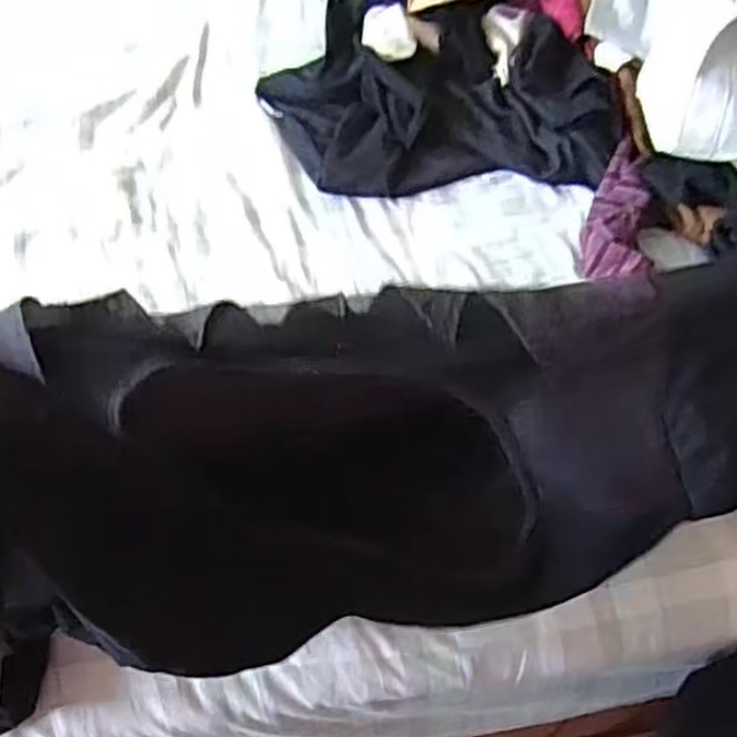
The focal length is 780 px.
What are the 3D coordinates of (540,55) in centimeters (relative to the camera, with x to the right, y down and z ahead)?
(15.9, -26.8, 84.3)

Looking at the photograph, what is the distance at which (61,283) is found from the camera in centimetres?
72.0

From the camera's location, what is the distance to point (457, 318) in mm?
344

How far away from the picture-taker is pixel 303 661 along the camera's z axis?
0.508 metres

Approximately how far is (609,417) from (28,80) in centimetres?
81.2

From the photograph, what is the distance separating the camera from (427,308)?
34.4 cm

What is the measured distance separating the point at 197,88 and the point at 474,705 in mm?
693

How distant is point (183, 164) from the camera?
0.834 m

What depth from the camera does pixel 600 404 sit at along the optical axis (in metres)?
0.352

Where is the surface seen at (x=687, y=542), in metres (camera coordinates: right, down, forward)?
(0.231, 0.134, 0.558)

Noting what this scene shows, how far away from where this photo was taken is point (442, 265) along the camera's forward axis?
0.739m

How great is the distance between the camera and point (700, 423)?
355 mm

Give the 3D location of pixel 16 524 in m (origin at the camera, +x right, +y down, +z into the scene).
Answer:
(-0.173, 0.080, 0.368)

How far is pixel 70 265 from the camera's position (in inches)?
28.95

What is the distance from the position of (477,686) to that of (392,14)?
64.9 cm
